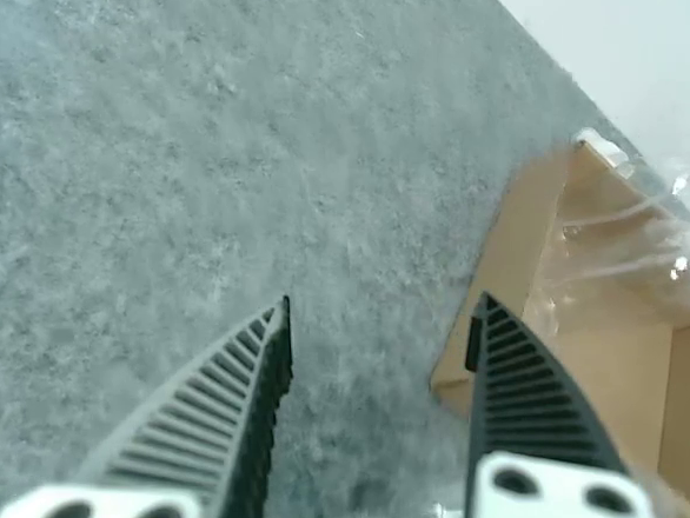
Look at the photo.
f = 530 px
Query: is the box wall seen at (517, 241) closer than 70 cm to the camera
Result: yep
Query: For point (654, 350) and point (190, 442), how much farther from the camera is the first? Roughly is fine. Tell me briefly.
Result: My estimate is 25 cm.
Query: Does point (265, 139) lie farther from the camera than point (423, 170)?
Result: nope
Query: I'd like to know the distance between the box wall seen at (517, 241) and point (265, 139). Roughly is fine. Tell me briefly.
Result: Roughly 14 cm.
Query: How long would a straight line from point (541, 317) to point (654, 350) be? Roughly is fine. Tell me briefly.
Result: Around 10 cm, point to point.
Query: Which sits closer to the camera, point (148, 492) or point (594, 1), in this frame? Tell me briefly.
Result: Point (148, 492), by the look of it.
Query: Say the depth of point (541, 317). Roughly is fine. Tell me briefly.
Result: It's 31 cm away.
